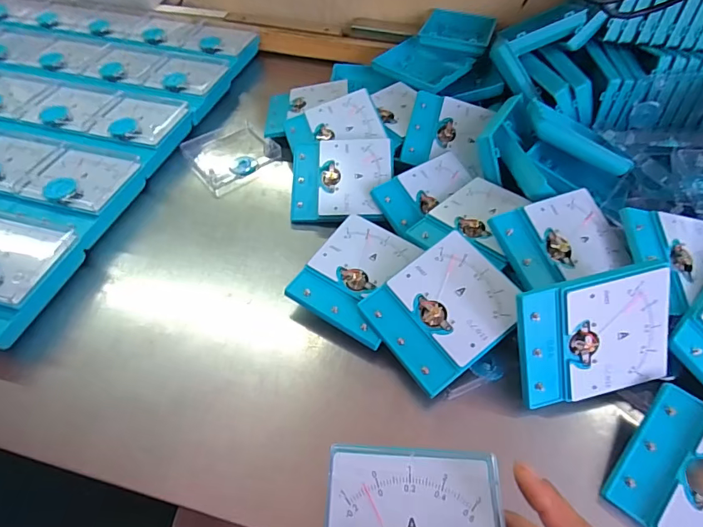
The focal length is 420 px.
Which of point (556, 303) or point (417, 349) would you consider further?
point (417, 349)

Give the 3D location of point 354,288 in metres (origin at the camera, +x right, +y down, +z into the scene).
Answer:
(0.002, 0.023, 0.382)

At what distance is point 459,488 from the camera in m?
0.25

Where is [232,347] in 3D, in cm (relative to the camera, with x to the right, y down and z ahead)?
(-10.4, 7.3, 37.1)

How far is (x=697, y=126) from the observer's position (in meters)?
0.51

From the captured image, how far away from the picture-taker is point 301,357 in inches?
14.47

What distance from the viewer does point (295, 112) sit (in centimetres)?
54.2

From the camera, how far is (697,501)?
28.1cm

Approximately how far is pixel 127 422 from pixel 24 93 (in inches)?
18.78

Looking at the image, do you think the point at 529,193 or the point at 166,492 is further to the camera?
the point at 529,193

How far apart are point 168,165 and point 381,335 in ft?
1.18

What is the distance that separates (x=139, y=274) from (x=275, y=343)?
16.3 centimetres

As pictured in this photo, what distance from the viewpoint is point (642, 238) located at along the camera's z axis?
36.5 cm

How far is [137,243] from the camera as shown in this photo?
1.479 ft

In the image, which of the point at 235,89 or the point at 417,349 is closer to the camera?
the point at 417,349

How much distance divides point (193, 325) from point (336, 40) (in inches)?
19.79

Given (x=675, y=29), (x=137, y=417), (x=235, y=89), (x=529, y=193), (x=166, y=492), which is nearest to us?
(x=166, y=492)

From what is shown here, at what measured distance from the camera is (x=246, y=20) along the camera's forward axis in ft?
2.29

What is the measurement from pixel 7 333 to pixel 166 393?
0.467 ft

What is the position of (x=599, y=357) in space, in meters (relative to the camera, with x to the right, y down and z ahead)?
(0.186, 0.070, 0.318)

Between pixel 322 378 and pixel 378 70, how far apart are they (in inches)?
17.69

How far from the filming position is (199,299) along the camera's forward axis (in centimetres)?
40.2

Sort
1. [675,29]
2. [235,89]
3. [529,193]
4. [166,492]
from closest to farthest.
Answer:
[166,492] → [529,193] → [675,29] → [235,89]
